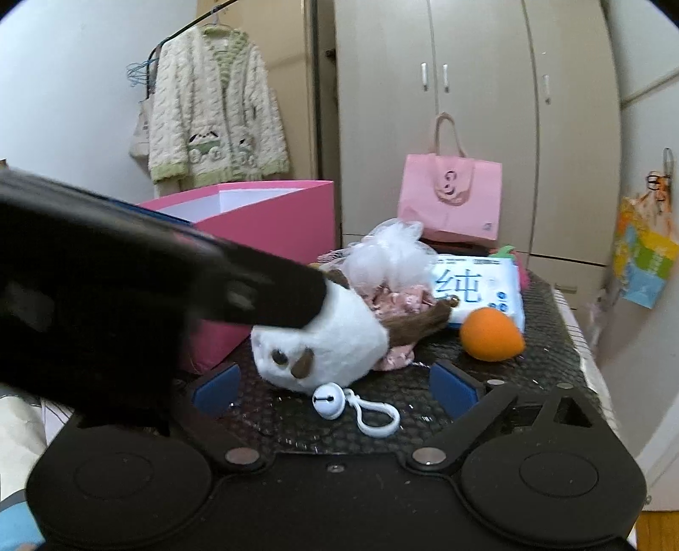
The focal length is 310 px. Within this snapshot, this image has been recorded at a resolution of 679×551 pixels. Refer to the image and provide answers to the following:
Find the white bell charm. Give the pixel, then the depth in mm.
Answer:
[329,401], 172 mm

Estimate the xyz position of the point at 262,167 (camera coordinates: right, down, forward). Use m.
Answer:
(-0.281, -0.495, 1.133)

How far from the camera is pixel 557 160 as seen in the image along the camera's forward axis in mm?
796

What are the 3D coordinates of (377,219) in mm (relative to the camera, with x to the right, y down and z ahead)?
(156, -277, 1127)

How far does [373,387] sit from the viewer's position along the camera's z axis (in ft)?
0.682

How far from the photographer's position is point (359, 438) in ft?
0.539

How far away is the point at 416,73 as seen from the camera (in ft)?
2.797

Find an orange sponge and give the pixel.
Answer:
(490,335)

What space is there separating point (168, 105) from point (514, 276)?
1044 millimetres

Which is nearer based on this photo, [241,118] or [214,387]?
[214,387]

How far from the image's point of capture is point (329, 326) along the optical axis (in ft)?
0.568

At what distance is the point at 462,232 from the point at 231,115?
0.896m

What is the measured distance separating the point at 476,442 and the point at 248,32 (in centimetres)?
166.9

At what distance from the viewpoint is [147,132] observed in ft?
3.770

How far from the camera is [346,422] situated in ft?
0.572

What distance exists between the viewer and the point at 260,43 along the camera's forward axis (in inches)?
41.88

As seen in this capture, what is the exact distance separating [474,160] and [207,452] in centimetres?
103.0

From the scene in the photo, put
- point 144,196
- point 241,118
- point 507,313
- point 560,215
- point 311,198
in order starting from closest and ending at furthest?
point 507,313
point 311,198
point 560,215
point 241,118
point 144,196

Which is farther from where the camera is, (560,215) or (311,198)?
(560,215)

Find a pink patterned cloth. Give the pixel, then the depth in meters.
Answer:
[399,301], 0.231 meters

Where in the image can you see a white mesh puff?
(391, 254)

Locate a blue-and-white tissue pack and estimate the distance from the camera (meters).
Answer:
[480, 288], 0.260 meters
